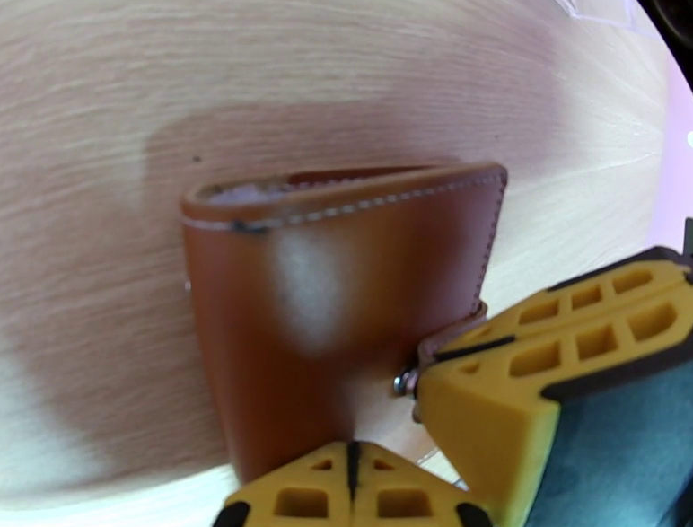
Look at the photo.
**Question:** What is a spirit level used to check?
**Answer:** A spirit level is used to check whether a surface is perfectly horizontal or vertical.

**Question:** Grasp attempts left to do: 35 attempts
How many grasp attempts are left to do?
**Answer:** 35 attempts

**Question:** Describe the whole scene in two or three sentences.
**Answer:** A brown leather wallet-like item with pale stitching stands on a light wood-grain surface. Yellow and black gripper fingers reach in from the bottom and right, with one next to a small metal fitting on the item.

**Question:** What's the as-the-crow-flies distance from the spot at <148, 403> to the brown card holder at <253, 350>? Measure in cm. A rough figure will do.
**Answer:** Around 3 cm.

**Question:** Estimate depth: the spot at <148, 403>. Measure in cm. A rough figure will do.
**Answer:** Around 7 cm.

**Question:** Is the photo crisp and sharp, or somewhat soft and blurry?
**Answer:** Somewhat soft and blurry

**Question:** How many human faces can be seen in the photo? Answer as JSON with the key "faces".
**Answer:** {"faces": 0}

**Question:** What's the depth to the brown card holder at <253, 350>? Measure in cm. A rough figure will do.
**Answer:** Around 6 cm.

